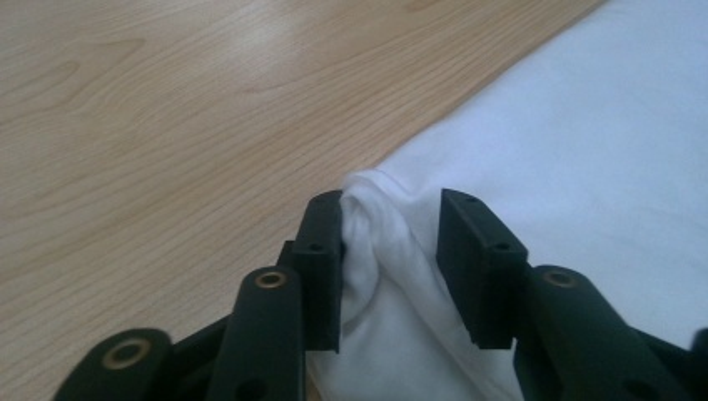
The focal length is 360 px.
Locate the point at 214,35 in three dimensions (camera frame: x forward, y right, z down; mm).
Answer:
(154, -60, -70)

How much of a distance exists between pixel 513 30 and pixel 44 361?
0.708ft

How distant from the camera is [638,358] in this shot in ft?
0.161

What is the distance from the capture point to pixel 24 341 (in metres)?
0.093

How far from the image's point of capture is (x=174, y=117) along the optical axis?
131 mm

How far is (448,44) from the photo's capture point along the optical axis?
16.6cm

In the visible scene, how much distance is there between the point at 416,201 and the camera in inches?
3.98

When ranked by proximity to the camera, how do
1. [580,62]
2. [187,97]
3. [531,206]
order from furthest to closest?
[580,62], [187,97], [531,206]

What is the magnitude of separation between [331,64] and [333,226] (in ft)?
0.312

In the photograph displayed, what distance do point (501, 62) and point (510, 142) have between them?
0.063 meters

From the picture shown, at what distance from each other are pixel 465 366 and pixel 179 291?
7.8 centimetres

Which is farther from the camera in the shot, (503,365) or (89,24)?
(89,24)

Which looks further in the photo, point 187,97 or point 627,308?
point 187,97

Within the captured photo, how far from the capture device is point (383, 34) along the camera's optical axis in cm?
16.5

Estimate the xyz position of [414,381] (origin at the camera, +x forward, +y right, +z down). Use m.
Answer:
(0.081, 0.013, 0.040)

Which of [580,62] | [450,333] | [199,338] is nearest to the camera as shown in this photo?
[199,338]

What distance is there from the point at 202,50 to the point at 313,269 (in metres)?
0.121

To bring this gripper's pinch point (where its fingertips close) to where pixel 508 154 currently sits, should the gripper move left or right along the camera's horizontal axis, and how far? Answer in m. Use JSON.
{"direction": "right", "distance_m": 0.040}

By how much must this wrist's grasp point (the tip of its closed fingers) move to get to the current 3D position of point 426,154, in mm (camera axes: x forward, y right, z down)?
(0, 13, -22)

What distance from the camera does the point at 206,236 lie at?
0.111m

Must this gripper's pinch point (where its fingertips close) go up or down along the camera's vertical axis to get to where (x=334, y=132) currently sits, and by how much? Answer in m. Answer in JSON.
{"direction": "up", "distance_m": 0.033}

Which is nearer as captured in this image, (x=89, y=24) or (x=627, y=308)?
(x=627, y=308)

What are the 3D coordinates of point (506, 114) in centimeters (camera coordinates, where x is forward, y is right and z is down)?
(12.8, 5.4, -3.1)

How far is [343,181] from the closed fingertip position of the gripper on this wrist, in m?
0.023

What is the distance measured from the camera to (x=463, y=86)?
0.153 m

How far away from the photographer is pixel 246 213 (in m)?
0.116

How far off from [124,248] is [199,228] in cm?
2.2
